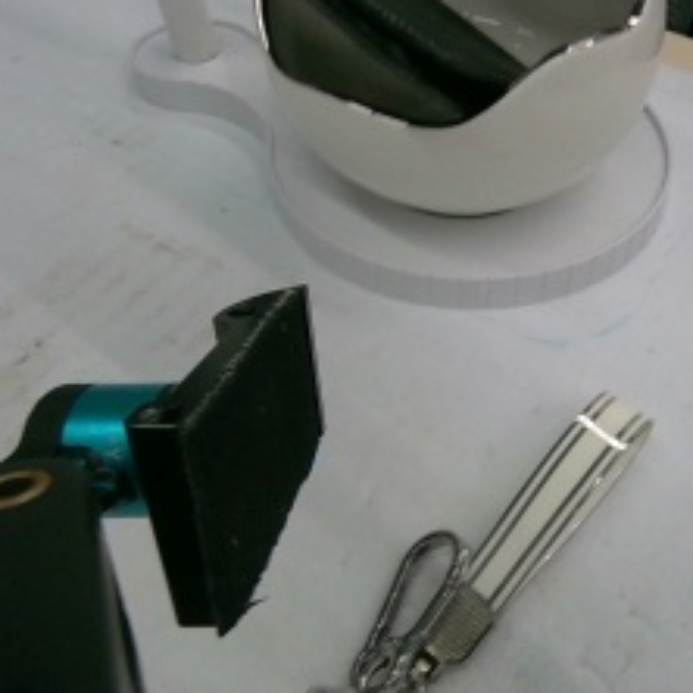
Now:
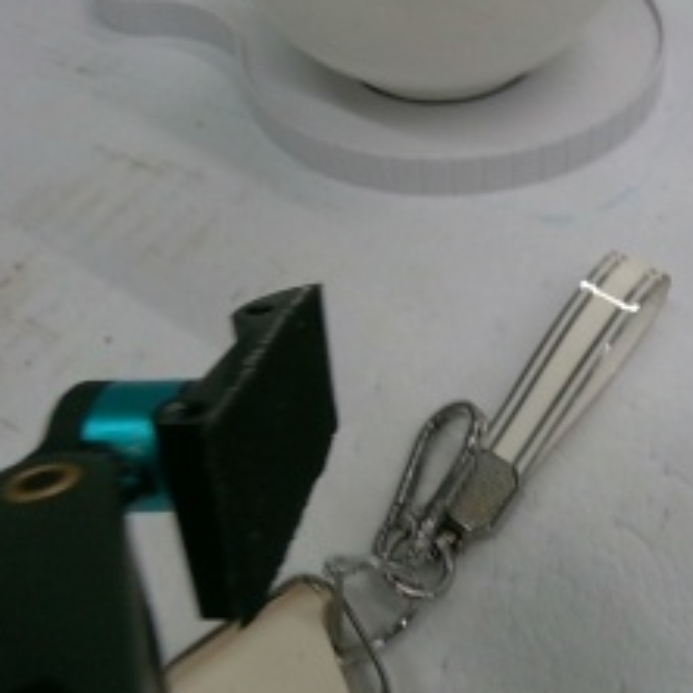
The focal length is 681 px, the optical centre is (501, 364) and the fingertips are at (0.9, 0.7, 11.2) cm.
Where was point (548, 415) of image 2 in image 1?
[531, 549]
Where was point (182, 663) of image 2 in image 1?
out of view
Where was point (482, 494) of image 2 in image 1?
[457, 629]
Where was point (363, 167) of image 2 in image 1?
[374, 272]
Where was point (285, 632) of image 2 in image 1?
out of view
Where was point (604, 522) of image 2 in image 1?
[568, 661]
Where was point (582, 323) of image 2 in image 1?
[574, 456]
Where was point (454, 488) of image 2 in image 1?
[431, 621]
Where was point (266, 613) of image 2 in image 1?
out of view
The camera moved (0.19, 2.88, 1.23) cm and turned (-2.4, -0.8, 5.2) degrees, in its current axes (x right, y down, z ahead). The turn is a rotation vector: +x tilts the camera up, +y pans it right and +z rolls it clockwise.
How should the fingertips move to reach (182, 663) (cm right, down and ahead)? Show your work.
In image 1: out of view, so can't triangulate
Depth by eye ≈ 13.7 cm
Right of the camera = (x - centre x) * depth / focal length = (182 - 501) * 13.7 / 681 = -6.4 cm
Down from the camera = (y - centre y) * depth / focal length = (663 - 364) * 13.7 / 681 = 6.0 cm
Offset = (right, down, depth) - fingertips = (-6.4, 6.0, 13.7) - (0.9, 0.7, 11.2) = (-7.3, 5.3, 2.5) cm
Would the fingertips close on that exact spot? no
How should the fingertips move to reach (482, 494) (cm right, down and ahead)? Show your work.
In image 1: (457, 629)
Lens distortion: small
With the camera's turn undone = (457, 629) rotated by (2.4, 0.8, -5.2) degrees = (490, 599)
Shift in y = 599 - 494 = 105 px
Pixels from centre = 599 - 364 = 235 px
Depth = (focal length * move down - pixels from centre * move ahead) / shift = (681 * 2.88 - 235 * 1.23) / 105 = (1961.28 - 289.05) / 105 = 1672.23 / 105 = 15.9 cm
Right of the camera = (x - centre x) * depth / focal length = (482 - 501) * 15.9 / 681 = -0.4 cm
Down from the camera = (y - centre y) * depth / focal length = (494 - 364) * 15.9 / 681 = 3.0 cm
Offset = (right, down, depth) - fingertips = (-0.4, 3.0, 15.9) - (0.9, 0.7, 11.2) = (-1.3, 2.3, 4.7) cm
Would the fingertips close on that exact spot? no
